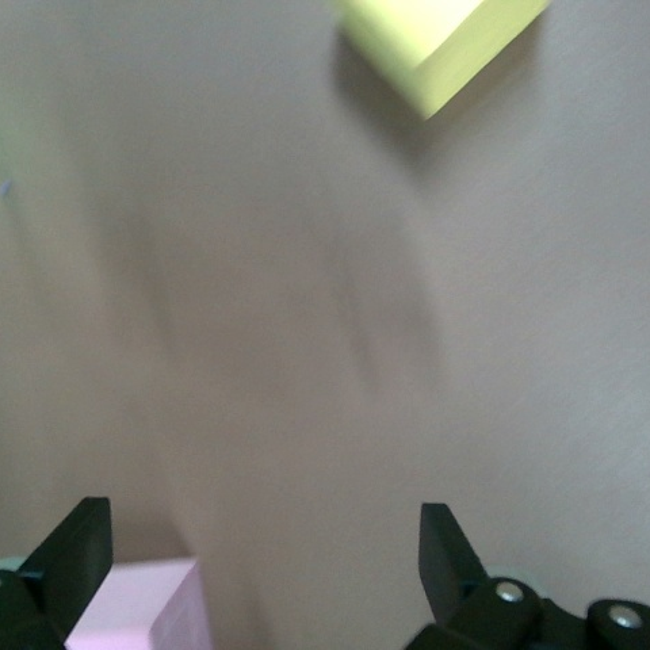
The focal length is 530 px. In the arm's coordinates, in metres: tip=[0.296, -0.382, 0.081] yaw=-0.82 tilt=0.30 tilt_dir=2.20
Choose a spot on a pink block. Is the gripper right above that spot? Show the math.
Pink block: pixel (148, 611)
Where the gripper would land: (333, 451)
Error right in the picture ≈ -0.074 m
Error up in the picture ≈ -0.066 m
Picture right, in the arm's axes = (cos(yaw), sin(yaw)) = (cos(-0.82), sin(-0.82)) = (0.682, -0.731)
Picture up, in the arm's axes = (-sin(yaw), cos(yaw)) = (0.731, 0.682)
Move = error right × picture right + error up × picture up = -0.074 × (0.682, -0.731) + (-0.066) × (0.731, 0.682) = (-0.099, 0.009) m
Goal = tip + move = (0.296, -0.382) + (-0.099, 0.009) = (0.197, -0.373) m
Distance to move = √((-0.099)² + 0.009²) = 0.099 m
Lined up (within 0.02 m)? 0.099 ≥ 0.02, so no
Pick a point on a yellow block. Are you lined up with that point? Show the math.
Yellow block: pixel (439, 41)
Where the gripper would land: (333, 451)
Error right in the picture ≈ 0.052 m
Error up in the picture ≈ 0.154 m
Picture right, in the arm's axes = (cos(yaw), sin(yaw)) = (cos(-0.82), sin(-0.82)) = (0.682, -0.731)
Picture up, in the arm's axes = (-sin(yaw), cos(yaw)) = (0.731, 0.682)
Move = error right × picture right + error up × picture up = 0.052 × (0.682, -0.731) + 0.154 × (0.731, 0.682) = (0.148, 0.067) m
Goal = tip + move = (0.296, -0.382) + (0.148, 0.067) = (0.444, -0.315) m
Distance to move = √(0.148² + 0.067²) = 0.162 m
Lined up (within 0.02 m)? 0.162 ≥ 0.02, so no
